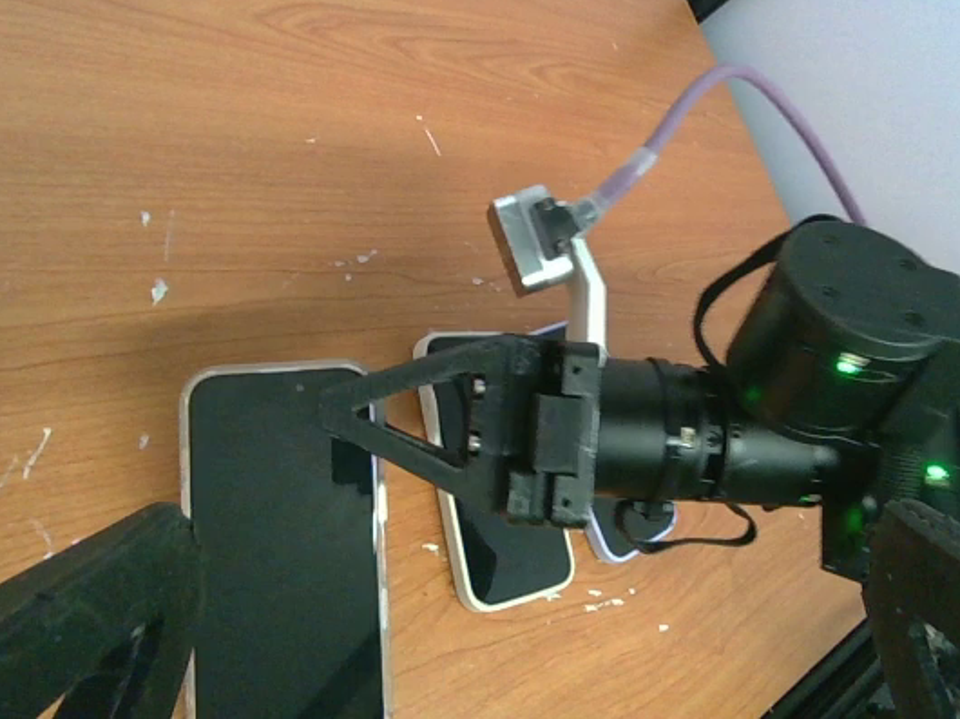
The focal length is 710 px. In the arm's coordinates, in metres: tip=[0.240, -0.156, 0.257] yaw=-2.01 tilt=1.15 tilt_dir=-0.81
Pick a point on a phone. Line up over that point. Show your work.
Phone: at (285, 502)
Going straight down, the gripper lands at: (105, 672)
Offset right in the image ~ 0.047 m
Offset up in the image ~ 0.067 m
Image right, in the arm's axes = (cos(yaw), sin(yaw)) = (cos(-2.01), sin(-2.01)) = (-0.425, -0.905)
Image up, in the arm's axes = (-sin(yaw), cos(yaw)) = (0.905, -0.425)
Move = offset right * image right + offset up * image up = 0.047 * (-0.425, -0.905) + 0.067 * (0.905, -0.425) = (0.041, -0.071) m
New position = tip + move = (0.240, -0.156) + (0.041, -0.071) = (0.281, -0.227) m
Distance to move = sqrt(0.041**2 + (-0.071)**2) = 0.082 m
Lined up already (within 0.02 m)? 0.082 >= 0.02, so no
